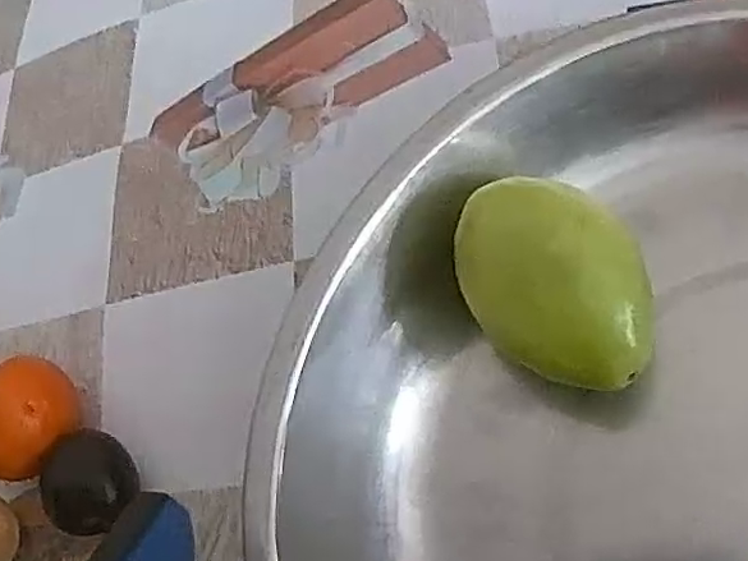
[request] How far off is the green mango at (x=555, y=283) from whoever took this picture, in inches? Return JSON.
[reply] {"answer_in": 6.3}
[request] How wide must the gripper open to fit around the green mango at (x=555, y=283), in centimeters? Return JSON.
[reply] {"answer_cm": 4.1}
